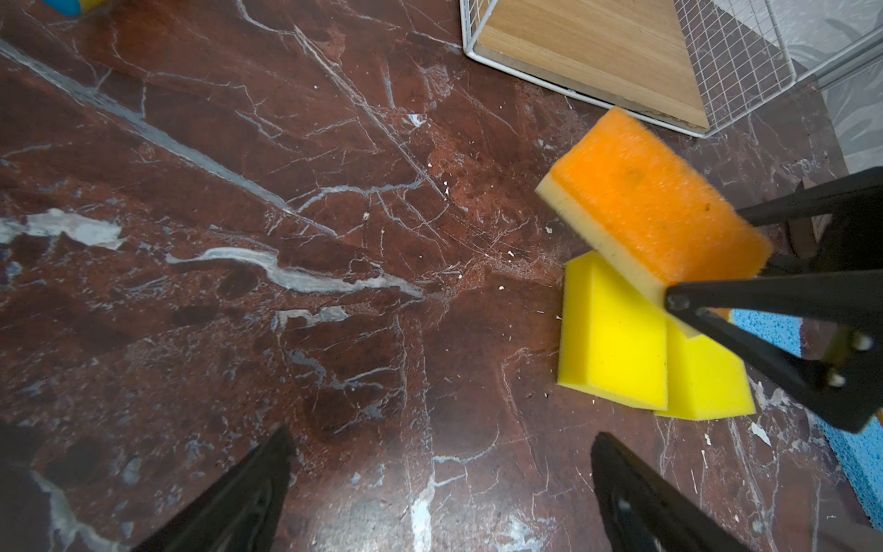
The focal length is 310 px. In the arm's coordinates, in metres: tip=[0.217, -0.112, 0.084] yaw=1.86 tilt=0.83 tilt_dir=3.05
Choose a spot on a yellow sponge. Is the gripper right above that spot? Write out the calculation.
Yellow sponge: pixel (709, 392)
Spot straight below the gripper: (380, 420)
Gap right in the image ≈ 0.225 m
Gap up in the image ≈ 0.010 m
Image right, in the arm's axes = (cos(yaw), sin(yaw)) = (cos(1.86), sin(1.86)) = (-0.285, 0.958)
Image up, in the arm's axes = (-sin(yaw), cos(yaw)) = (-0.958, -0.285)
Move = gap right · image right + gap up · image up = 0.225 · (-0.285, 0.958) + 0.010 · (-0.958, -0.285) = (-0.074, 0.213) m
Goal = tip + move = (0.217, -0.112) + (-0.074, 0.213) = (0.143, 0.101) m
Length of the move = √((-0.074)² + 0.213²) = 0.225 m
Lined up (within 0.02 m)? 0.225 ≥ 0.02, so no
